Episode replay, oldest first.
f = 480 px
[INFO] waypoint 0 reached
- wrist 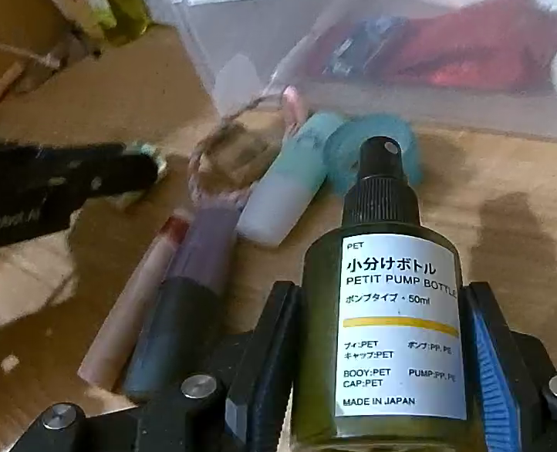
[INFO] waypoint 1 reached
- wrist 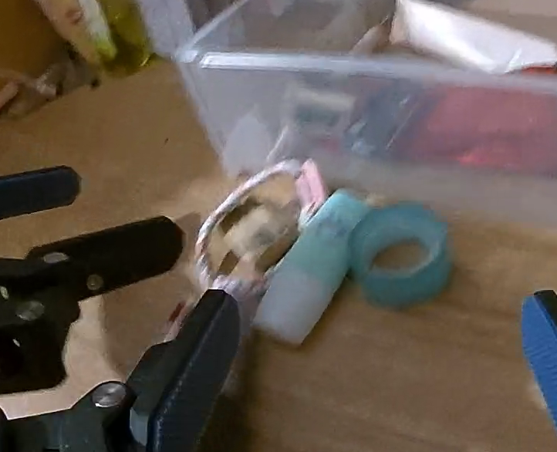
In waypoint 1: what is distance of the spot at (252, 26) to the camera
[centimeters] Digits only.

23.0

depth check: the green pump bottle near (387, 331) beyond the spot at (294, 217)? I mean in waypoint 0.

no

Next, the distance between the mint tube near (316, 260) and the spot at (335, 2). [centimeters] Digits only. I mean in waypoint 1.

19.2

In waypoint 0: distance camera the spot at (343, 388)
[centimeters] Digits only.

8.6

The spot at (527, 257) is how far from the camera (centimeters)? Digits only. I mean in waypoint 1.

17.1

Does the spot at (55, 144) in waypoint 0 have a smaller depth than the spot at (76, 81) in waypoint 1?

yes

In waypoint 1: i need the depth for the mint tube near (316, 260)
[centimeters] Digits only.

18.6

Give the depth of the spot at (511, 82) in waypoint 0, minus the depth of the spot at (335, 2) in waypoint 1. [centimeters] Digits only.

-12.5

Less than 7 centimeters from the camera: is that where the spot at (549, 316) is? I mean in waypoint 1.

no

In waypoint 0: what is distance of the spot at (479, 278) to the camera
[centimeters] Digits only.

15.2

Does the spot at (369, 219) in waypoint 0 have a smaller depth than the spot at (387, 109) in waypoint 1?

yes

